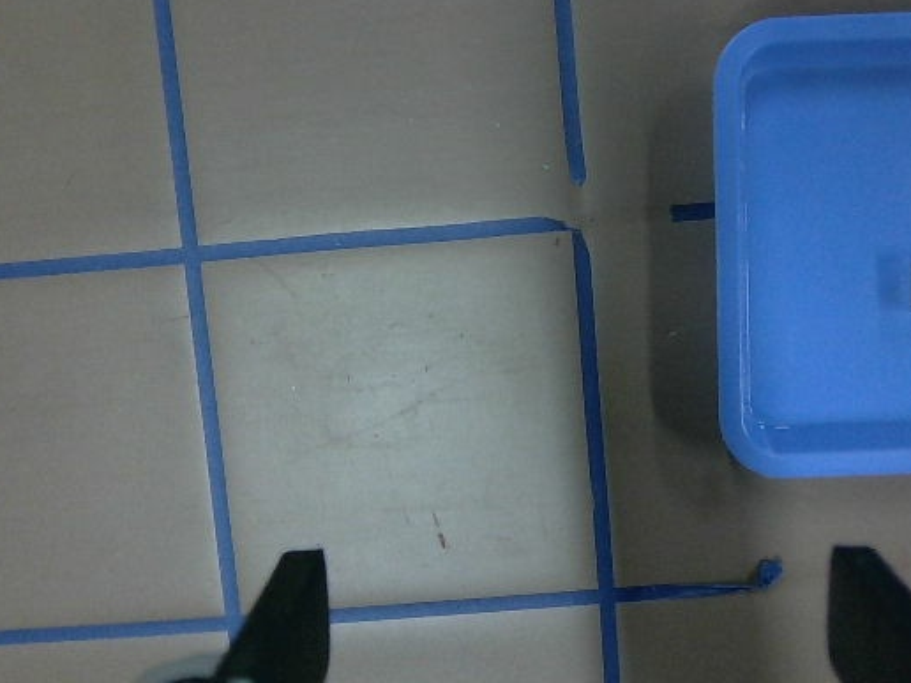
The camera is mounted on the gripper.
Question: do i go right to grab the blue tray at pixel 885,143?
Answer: Yes.

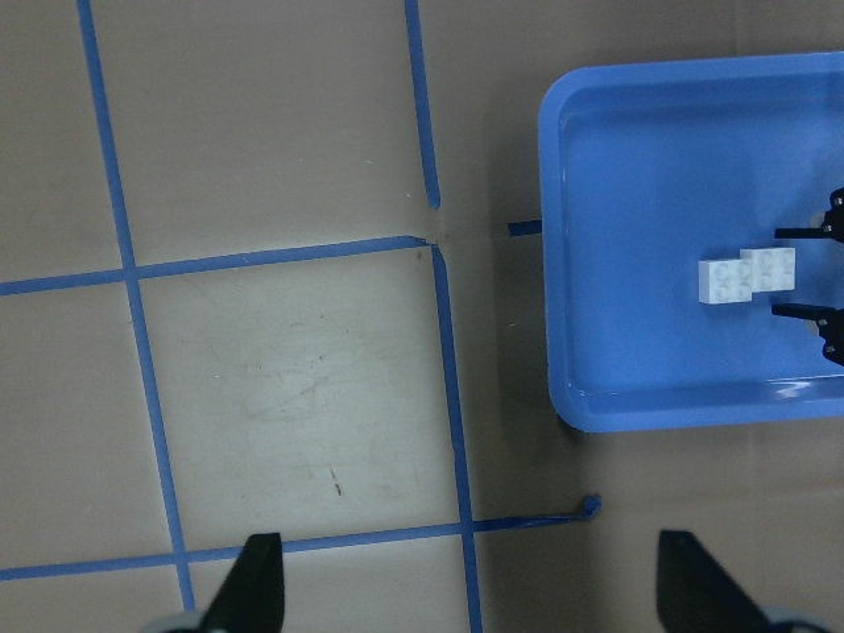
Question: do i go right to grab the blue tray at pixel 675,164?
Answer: Yes.

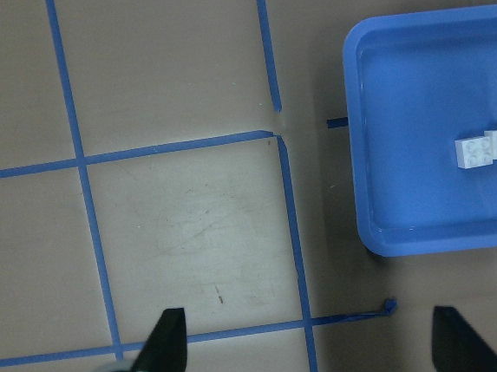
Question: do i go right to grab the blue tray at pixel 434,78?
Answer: Yes.

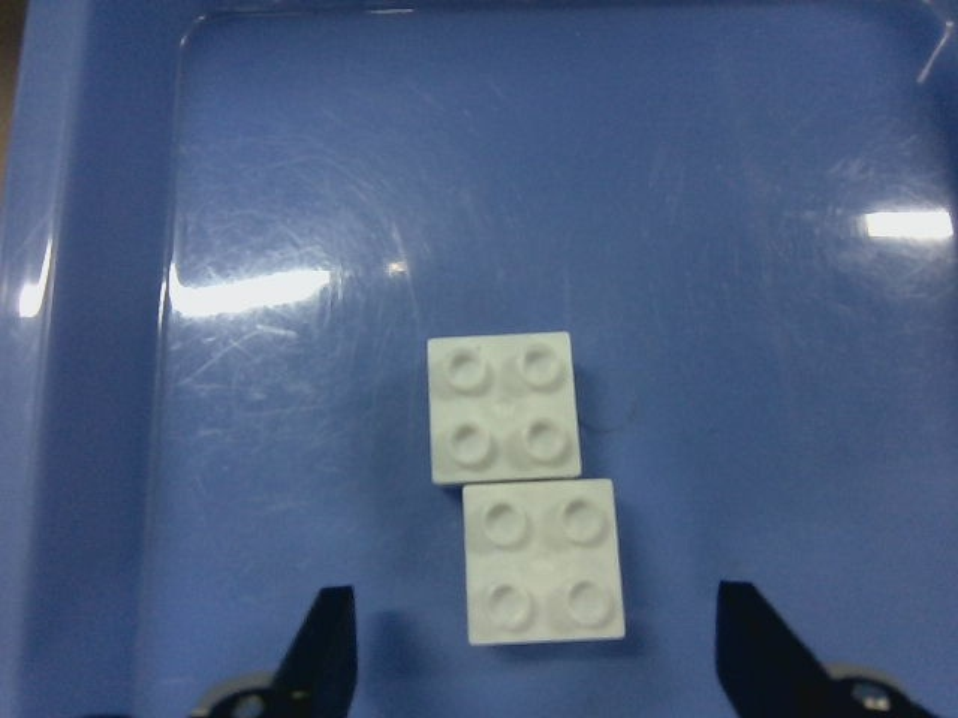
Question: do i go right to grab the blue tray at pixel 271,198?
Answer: No.

